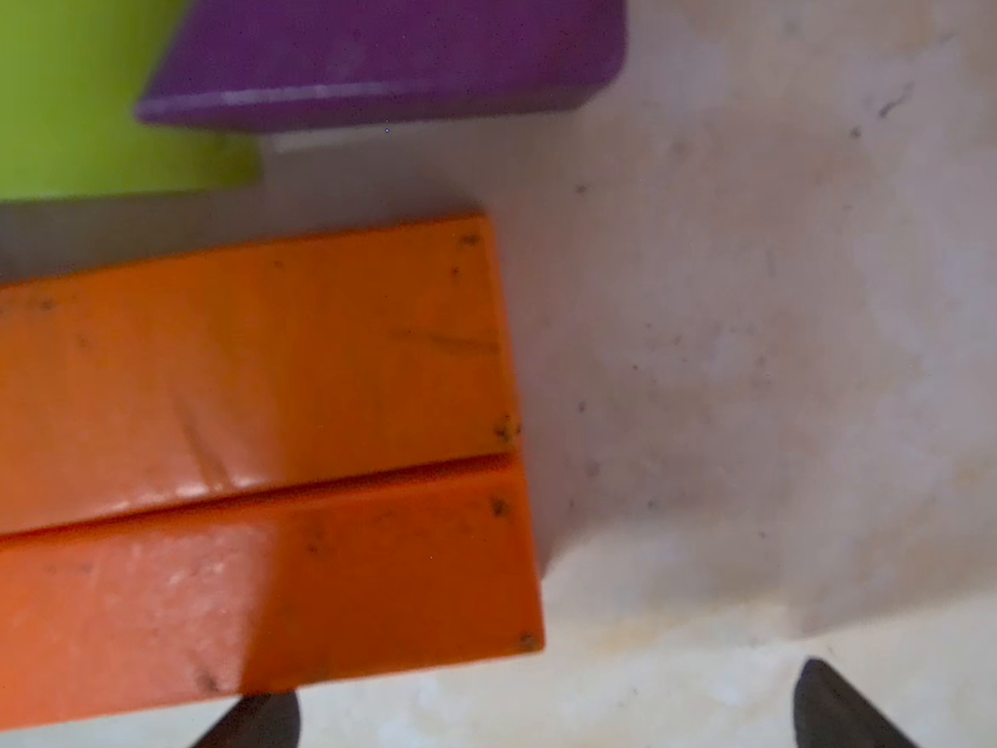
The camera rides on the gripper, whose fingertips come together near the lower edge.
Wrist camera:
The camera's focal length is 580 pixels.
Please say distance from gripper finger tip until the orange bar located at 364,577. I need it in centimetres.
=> 3.8
